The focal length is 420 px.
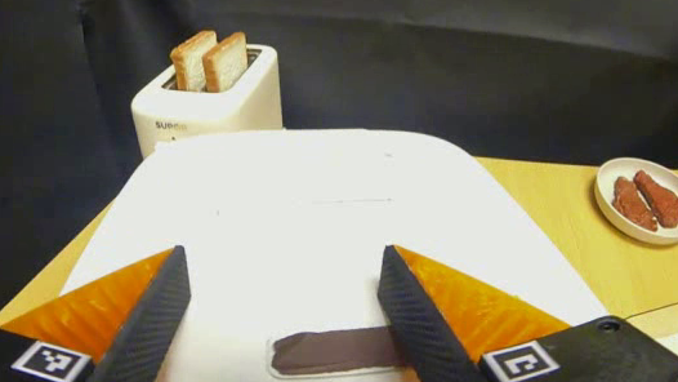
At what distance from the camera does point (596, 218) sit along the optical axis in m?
0.453

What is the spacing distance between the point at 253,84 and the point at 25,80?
41.2 cm

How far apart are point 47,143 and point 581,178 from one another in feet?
2.748

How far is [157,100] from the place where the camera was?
0.349 meters

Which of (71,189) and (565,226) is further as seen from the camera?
(71,189)

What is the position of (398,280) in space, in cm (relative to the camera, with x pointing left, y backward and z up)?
(-2.3, -15.2, -3.9)

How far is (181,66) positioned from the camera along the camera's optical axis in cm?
37.4

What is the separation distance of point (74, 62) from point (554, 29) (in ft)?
2.537

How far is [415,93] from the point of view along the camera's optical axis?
60.1cm

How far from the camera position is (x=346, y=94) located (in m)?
0.610

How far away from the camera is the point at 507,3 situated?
49.9 centimetres

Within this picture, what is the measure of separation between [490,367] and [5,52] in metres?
0.685

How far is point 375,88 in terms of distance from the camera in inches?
23.63

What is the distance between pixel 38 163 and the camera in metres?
0.564

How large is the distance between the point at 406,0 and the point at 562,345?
547 millimetres

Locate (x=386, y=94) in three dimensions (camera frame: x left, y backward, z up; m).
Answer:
(-0.073, -0.606, 0.163)

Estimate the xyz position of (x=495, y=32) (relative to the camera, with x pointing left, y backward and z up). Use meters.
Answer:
(-0.236, -0.528, 0.246)

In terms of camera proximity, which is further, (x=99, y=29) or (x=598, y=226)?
(x=99, y=29)

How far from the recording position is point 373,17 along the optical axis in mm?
529

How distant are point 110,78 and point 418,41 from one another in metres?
0.522
